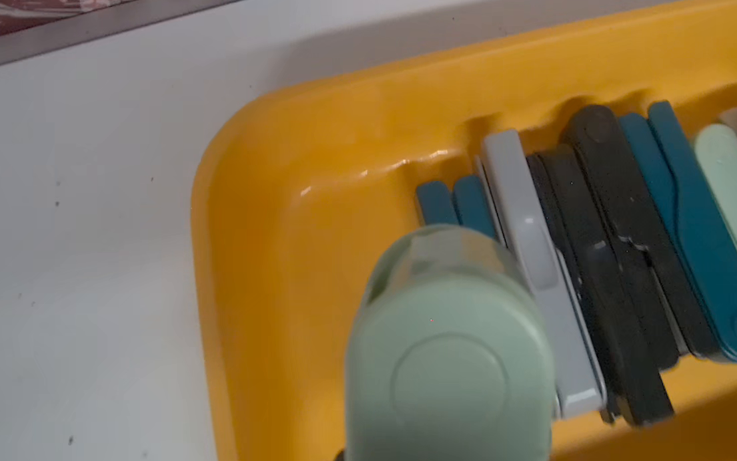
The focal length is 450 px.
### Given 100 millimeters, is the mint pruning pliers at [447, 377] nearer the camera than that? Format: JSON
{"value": true}

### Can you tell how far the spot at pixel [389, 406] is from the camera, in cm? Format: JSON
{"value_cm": 7.1}

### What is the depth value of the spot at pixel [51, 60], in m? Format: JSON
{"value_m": 0.309}

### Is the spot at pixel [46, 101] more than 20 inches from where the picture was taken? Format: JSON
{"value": false}

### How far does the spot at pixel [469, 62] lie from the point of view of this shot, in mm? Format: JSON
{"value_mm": 209}

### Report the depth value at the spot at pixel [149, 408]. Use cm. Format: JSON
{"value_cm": 25.7}

